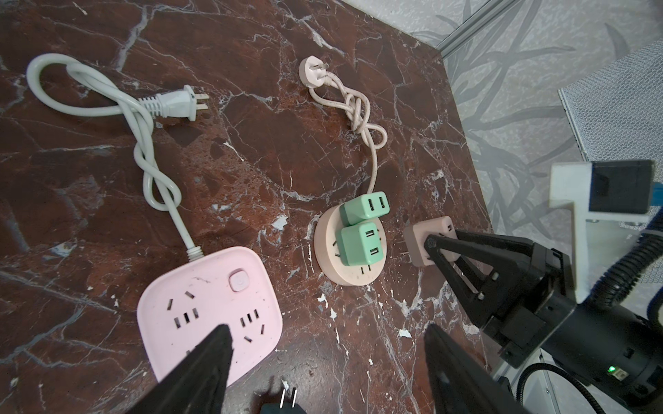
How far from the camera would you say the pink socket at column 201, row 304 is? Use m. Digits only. 0.189
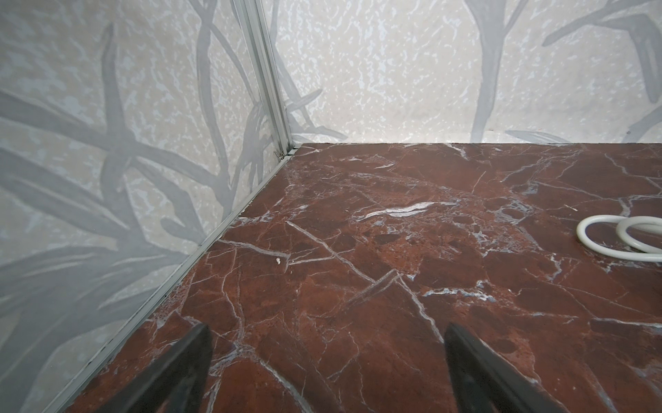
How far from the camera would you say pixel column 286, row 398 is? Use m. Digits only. 0.160
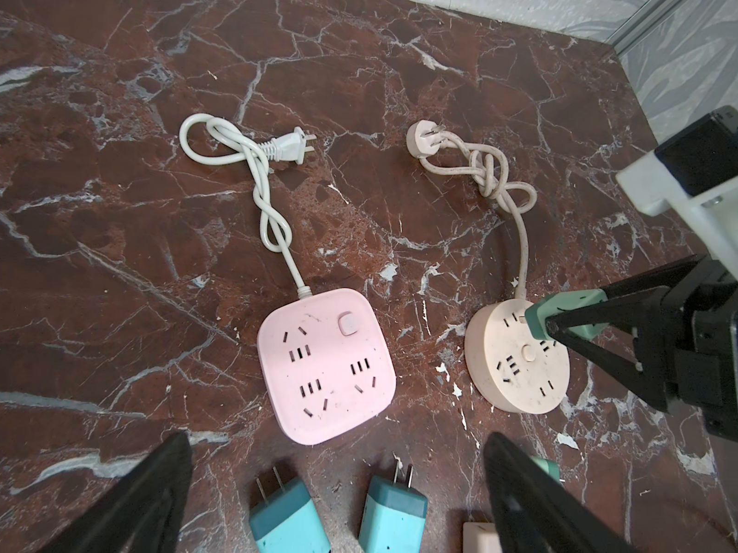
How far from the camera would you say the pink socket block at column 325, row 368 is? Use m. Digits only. 0.235
